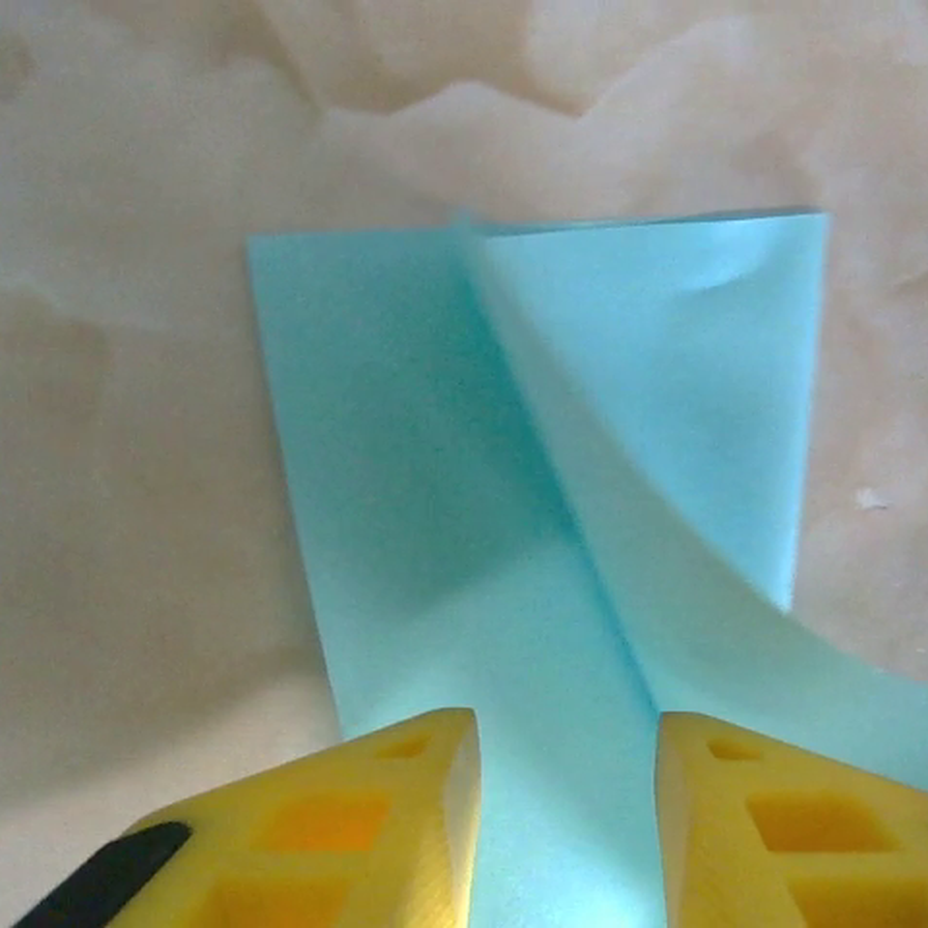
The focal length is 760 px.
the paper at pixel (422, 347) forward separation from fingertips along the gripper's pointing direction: 2.7 cm
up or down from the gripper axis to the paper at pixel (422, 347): Up
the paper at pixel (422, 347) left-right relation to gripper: Left
